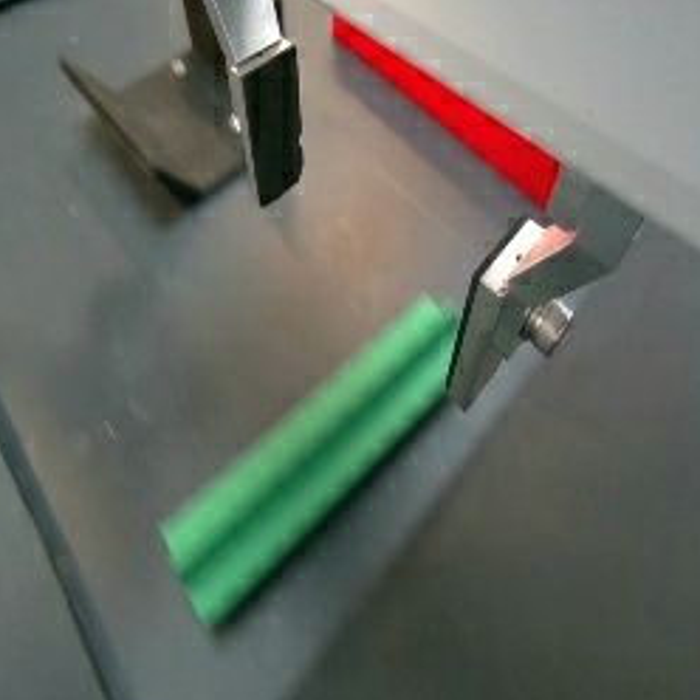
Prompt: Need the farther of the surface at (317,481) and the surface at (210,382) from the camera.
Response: The surface at (210,382) sits farther back.

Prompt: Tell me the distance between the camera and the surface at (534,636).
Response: 181 millimeters, roughly.

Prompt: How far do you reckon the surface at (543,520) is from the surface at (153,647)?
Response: Around 174 millimeters, point to point.

